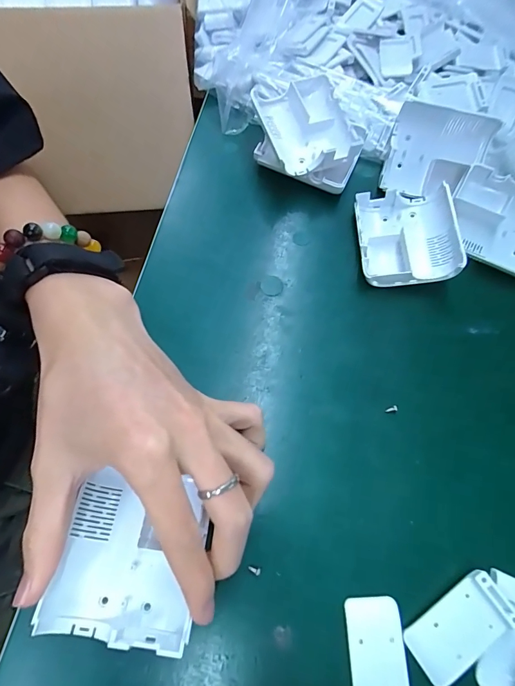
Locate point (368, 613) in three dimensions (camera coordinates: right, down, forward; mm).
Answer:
(58, 142, 200)

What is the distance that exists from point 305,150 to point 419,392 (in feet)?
0.69

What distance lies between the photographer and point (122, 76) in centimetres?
37.7

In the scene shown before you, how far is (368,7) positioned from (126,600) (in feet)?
1.80

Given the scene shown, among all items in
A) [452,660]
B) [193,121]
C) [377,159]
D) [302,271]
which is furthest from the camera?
[193,121]

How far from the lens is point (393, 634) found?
7.71 inches

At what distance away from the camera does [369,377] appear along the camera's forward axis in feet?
0.85

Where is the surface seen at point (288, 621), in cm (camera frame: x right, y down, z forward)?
(1.6, 14.5, 20.0)

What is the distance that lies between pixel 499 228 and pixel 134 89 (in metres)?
0.36

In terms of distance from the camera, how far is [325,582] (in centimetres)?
20.8

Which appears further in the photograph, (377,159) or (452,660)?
(377,159)

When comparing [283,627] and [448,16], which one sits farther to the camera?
[448,16]

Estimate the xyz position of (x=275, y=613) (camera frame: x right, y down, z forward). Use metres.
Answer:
(0.010, 0.142, 0.201)

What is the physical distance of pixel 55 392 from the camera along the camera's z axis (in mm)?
175

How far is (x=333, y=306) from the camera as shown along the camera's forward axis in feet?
0.92

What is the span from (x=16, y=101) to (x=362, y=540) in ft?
1.14

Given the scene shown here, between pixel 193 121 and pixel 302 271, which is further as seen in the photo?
pixel 193 121

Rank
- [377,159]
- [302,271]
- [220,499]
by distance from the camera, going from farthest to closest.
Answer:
[377,159]
[302,271]
[220,499]

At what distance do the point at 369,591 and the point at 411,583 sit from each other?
0.076 feet

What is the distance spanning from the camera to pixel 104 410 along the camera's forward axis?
0.16m

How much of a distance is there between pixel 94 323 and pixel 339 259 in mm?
190

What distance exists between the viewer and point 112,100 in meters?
0.38

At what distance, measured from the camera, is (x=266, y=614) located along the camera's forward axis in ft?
0.66
